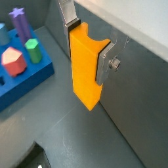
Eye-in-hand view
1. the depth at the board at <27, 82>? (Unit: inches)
13.6 inches
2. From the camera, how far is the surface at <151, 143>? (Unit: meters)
0.268 meters
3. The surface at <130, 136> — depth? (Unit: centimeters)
29.8 centimeters
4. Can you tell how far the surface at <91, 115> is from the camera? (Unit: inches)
13.5 inches
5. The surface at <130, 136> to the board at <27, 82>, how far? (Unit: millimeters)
354 millimeters
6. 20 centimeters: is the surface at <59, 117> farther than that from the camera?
Yes
